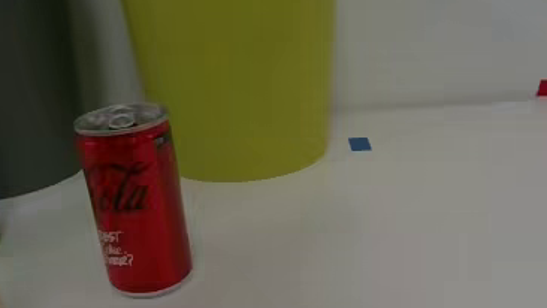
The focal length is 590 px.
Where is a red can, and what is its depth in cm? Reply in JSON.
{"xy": [130, 165], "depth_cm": 31.1}
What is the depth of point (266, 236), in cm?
41.5
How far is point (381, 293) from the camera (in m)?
0.341
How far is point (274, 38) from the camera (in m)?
0.455
